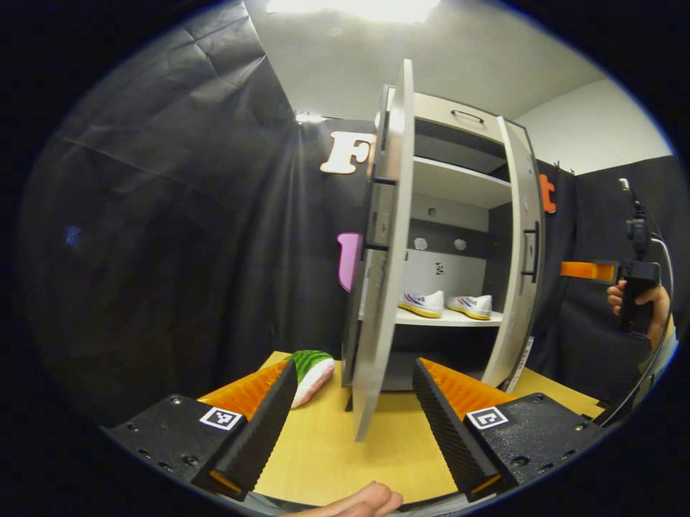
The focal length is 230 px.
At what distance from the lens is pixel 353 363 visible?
1.474ft

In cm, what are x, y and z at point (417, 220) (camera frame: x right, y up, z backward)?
(25.7, 15.3, -77.4)

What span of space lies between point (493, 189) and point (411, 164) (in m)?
0.54

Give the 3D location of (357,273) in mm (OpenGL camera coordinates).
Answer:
(26, -36, -466)

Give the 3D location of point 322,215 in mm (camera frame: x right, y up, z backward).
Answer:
(-105, 223, -1036)

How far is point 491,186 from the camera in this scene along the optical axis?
1.870 ft

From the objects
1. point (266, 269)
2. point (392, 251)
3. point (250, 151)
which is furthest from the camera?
point (266, 269)

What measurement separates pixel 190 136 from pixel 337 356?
42.77 inches

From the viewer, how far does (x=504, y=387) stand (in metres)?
0.47

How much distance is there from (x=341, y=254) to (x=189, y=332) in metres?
0.68

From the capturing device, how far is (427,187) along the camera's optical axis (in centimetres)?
71.1

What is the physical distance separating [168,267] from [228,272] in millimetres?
286

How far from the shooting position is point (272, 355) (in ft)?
2.66

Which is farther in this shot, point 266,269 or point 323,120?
point 323,120

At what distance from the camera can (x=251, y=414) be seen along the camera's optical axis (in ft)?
0.24

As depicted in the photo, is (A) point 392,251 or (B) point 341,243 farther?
(B) point 341,243

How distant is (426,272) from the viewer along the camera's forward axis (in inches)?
30.30

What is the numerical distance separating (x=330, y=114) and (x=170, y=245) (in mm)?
1272

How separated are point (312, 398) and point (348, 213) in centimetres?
85.3

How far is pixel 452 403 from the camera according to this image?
0.248 feet

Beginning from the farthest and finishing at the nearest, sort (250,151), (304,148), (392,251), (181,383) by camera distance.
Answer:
(304,148) > (250,151) > (181,383) > (392,251)

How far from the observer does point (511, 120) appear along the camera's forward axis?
19.77 inches

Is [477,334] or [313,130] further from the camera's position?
[313,130]
